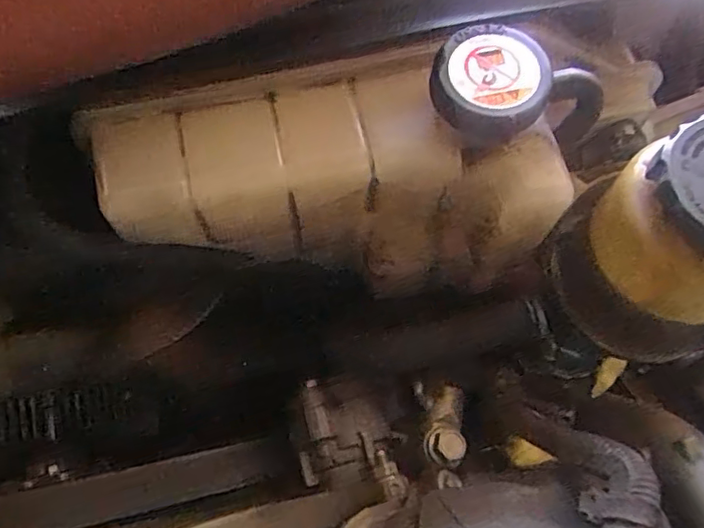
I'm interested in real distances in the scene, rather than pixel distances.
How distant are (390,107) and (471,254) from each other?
0.094 metres

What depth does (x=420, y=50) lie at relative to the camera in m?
0.265

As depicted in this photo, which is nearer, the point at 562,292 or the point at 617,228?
the point at 617,228

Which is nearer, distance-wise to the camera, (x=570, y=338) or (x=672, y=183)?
(x=672, y=183)

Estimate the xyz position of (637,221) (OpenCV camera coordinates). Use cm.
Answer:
(12.3, -1.8, 26.3)

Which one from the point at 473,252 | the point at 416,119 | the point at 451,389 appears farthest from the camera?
the point at 451,389

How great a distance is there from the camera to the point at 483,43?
254 millimetres

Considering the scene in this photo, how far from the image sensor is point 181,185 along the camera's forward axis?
0.260 metres

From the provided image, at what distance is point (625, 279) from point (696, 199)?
54mm

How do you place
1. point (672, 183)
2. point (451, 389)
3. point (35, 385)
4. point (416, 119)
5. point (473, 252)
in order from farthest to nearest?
point (35, 385) → point (451, 389) → point (473, 252) → point (416, 119) → point (672, 183)

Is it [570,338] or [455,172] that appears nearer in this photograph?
[455,172]

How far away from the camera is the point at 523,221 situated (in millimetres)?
288

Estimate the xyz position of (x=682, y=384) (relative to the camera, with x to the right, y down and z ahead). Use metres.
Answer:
(0.288, 0.105, 0.532)

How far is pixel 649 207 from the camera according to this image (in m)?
0.256

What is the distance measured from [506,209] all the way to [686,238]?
0.246ft

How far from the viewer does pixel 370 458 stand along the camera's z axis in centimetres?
38.1

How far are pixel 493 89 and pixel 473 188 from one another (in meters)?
0.050

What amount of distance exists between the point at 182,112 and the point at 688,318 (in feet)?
0.797

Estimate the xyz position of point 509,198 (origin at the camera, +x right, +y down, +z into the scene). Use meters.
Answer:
(0.072, -0.030, 0.278)

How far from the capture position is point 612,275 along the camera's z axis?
286 mm

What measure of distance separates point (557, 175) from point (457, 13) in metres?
0.087

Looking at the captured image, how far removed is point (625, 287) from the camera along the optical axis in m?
0.284

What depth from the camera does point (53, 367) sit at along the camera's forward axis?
44.2 centimetres
